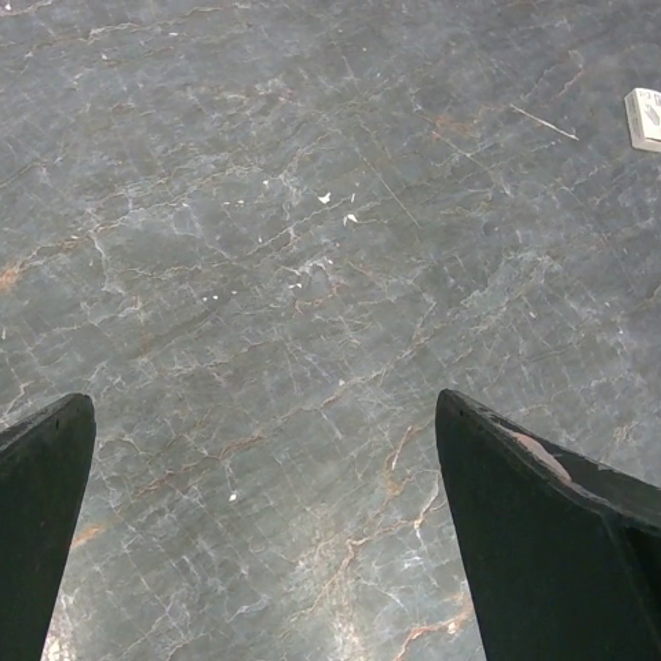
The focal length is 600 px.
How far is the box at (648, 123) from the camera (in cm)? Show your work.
Physical size ≈ 6.0 cm
Opposite edges: (642, 88), (654, 151)
Apparent size = √((654 - 642)² + (151 - 88)²) = 64 px
Distance = focal length × physical size / apparent size = 600 × 6.0 / 64 = 56.2 cm
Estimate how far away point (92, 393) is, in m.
0.37
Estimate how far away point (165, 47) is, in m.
0.46
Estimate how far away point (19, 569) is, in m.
0.10
